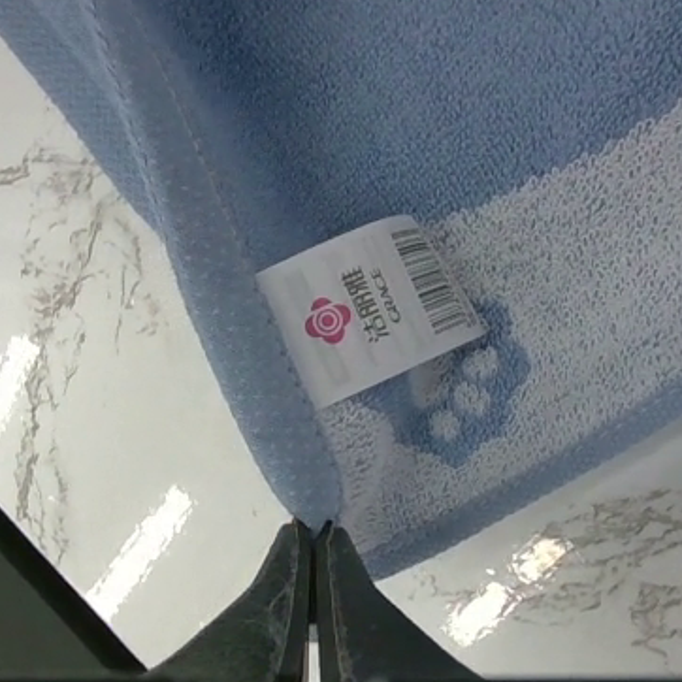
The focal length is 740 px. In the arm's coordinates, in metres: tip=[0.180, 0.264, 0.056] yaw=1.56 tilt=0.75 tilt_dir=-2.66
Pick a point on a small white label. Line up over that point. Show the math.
Small white label: pixel (368, 306)
Going straight down, the gripper lands at: (350, 514)
Gap right in the image ≈ 0.004 m
Gap up in the image ≈ 0.046 m
Image right, in the arm's axes = (cos(yaw), sin(yaw)) = (cos(1.56), sin(1.56)) = (0.011, 1.000)
Image up, in the arm's axes = (-sin(yaw), cos(yaw)) = (-1.000, 0.011)
Move = gap right * image right + gap up * image up = 0.004 * (0.011, 1.000) + 0.046 * (-1.000, 0.011) = (-0.046, 0.005) m
Target = tip + move = (0.180, 0.264) + (-0.046, 0.005) = (0.134, 0.269) m
Length of the move = sqrt((-0.046)^2 + 0.005^2) = 0.046 m
Lined up before the move (within 0.02 m)? 0.046 >= 0.02, so no
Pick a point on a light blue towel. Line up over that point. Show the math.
Light blue towel: pixel (664, 179)
Going straight down, the gripper lands at: (350, 514)
Gap right in the image ≈ 0.059 m
Gap up in the image ≈ 0.072 m
Image right, in the arm's axes = (cos(yaw), sin(yaw)) = (cos(1.56), sin(1.56)) = (0.011, 1.000)
Image up, in the arm's axes = (-sin(yaw), cos(yaw)) = (-1.000, 0.011)
Move = gap right * image right + gap up * image up = 0.059 * (0.011, 1.000) + 0.072 * (-1.000, 0.011) = (-0.071, 0.060) m
Target = tip + move = (0.180, 0.264) + (-0.071, 0.060) = (0.109, 0.324) m
Length of the move = sqrt((-0.071)^2 + 0.060^2) = 0.093 m
Lined up before the move (within 0.02 m)? 0.093 >= 0.02, so no
